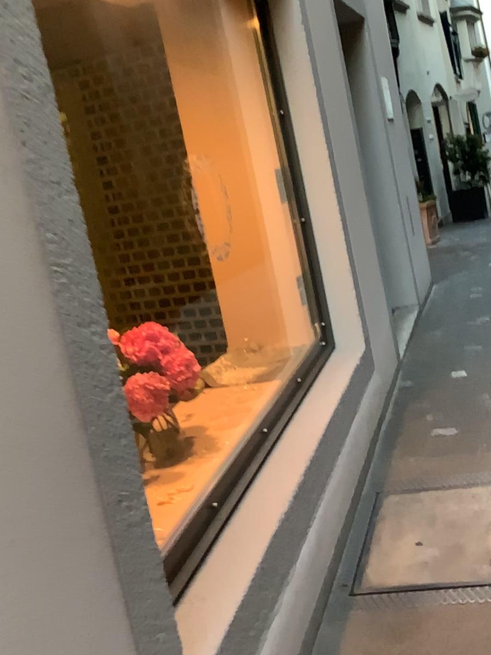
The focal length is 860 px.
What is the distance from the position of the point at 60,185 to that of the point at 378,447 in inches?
98.4

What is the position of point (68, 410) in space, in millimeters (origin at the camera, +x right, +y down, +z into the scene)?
(-272, 126, 1368)

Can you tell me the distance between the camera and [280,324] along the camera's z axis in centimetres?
393

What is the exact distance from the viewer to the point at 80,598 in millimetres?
1329

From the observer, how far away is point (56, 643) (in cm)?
125

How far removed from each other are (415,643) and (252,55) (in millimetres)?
2467

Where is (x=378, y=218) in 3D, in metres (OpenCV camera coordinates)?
(0.75, -0.61, 4.82)

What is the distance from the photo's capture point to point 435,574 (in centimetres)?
260

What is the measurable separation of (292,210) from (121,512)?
2.54m

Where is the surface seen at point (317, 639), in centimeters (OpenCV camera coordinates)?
(19, 83, 239)

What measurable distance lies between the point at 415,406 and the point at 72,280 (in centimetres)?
296

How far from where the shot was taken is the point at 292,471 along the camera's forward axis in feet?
8.76

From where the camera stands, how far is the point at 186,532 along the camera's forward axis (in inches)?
88.0

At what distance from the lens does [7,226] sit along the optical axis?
1267mm

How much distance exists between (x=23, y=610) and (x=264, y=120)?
2903 millimetres

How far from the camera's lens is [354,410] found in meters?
3.44

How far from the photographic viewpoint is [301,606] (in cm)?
235
